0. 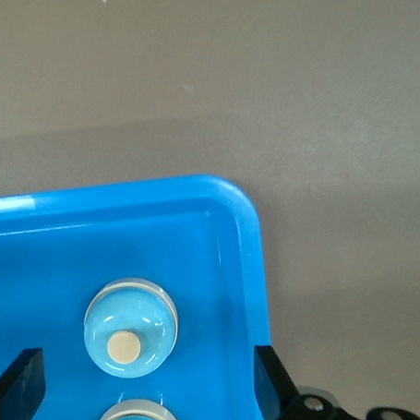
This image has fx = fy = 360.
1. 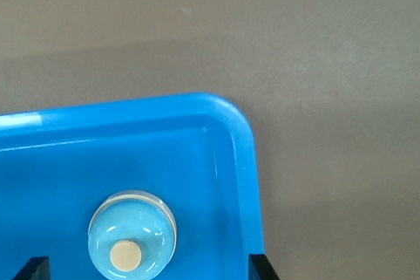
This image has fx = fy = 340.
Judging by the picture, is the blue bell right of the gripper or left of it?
left

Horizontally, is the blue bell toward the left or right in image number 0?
left

